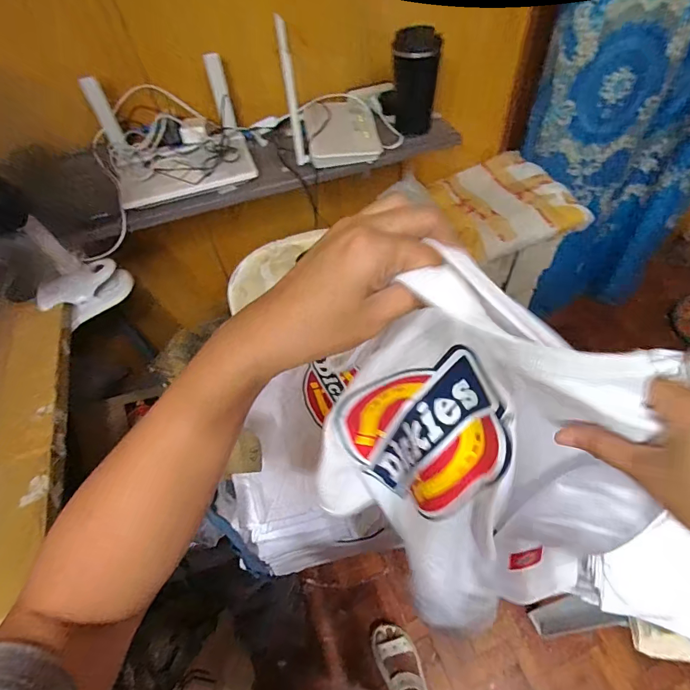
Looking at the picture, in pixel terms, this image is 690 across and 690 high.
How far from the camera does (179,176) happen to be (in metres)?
0.71

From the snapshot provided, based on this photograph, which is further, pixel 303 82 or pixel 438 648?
pixel 438 648

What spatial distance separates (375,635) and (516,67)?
1.44m

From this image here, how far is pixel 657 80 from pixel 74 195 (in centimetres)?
128.4

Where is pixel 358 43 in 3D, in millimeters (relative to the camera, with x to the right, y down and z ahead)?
(27, -588, 799)

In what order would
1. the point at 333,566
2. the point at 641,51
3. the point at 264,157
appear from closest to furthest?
the point at 264,157, the point at 641,51, the point at 333,566

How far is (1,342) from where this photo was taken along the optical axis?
63.8 centimetres

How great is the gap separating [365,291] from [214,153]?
67.8 cm

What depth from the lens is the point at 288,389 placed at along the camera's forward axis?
2.647 ft

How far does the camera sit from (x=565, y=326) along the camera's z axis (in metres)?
1.74

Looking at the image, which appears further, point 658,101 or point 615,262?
point 615,262

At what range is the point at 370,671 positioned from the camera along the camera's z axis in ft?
3.56

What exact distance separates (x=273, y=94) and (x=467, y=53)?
42.4cm

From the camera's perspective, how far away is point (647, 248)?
154.7 centimetres

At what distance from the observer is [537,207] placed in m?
0.98

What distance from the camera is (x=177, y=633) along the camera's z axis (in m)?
1.03

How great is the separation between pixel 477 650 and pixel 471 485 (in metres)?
1.02

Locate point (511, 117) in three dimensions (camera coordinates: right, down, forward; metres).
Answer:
(0.444, -0.606, 1.093)

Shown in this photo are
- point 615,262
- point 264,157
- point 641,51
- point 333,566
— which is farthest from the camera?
point 615,262

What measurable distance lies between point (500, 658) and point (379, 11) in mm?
1494

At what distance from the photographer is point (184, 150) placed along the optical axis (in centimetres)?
74.1

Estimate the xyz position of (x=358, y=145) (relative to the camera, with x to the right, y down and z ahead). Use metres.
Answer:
(0.025, -0.364, 0.749)

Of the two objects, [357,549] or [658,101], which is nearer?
[357,549]
